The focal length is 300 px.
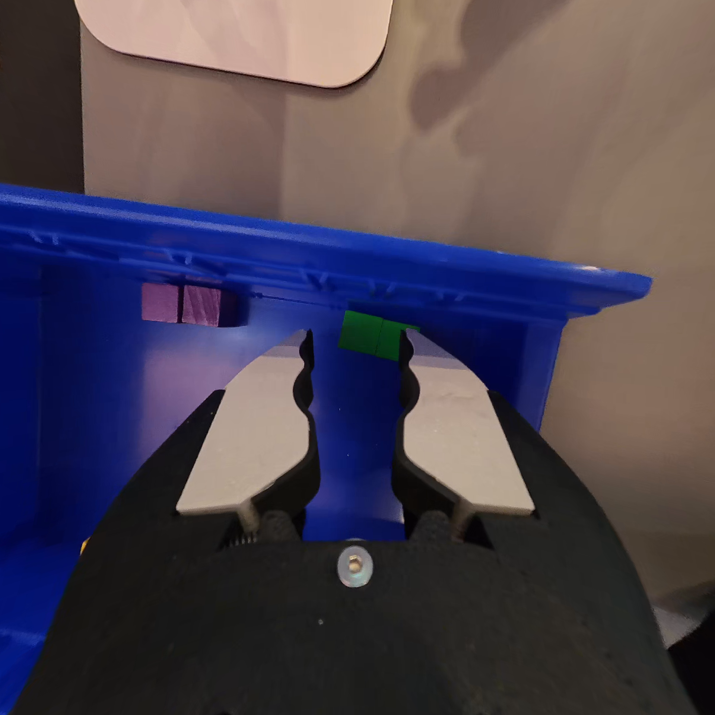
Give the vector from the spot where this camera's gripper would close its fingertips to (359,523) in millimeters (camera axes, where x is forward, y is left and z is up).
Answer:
(51, -2, -117)

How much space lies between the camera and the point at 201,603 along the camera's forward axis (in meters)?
0.045

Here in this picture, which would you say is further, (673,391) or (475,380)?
(673,391)

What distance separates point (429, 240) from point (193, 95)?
15.4 cm

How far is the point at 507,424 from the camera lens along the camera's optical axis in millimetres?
80

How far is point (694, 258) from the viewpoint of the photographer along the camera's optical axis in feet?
0.551

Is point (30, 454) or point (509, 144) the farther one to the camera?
point (30, 454)

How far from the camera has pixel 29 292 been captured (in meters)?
0.175

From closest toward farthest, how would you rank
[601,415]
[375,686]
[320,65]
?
[375,686], [320,65], [601,415]

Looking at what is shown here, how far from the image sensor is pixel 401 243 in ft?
0.244

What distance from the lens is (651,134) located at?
0.161 m

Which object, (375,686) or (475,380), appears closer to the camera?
(375,686)

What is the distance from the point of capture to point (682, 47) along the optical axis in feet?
0.510

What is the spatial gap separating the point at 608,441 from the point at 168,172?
30.5cm

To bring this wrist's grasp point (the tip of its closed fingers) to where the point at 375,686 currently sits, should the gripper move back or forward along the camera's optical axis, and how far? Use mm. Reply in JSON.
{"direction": "back", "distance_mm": 105}

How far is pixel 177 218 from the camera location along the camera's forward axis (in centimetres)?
7.6

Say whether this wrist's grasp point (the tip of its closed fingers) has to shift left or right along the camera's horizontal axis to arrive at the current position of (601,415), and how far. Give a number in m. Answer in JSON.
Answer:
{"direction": "right", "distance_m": 0.147}

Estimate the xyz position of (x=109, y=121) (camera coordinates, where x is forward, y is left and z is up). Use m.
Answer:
(0.170, 0.140, 0.134)

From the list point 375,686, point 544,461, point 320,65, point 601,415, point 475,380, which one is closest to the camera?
point 375,686

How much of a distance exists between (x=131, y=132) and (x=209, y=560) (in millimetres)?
227

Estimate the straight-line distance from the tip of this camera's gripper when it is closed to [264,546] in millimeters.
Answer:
102

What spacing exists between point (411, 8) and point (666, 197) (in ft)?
0.560

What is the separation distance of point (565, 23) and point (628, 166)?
0.263 feet

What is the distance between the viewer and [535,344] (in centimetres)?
12.8

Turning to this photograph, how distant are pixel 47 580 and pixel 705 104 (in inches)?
18.05

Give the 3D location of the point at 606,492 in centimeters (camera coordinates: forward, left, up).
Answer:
(18.7, -15.5, -8.4)

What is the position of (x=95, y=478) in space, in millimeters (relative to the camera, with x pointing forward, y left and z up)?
(196, 171, -79)
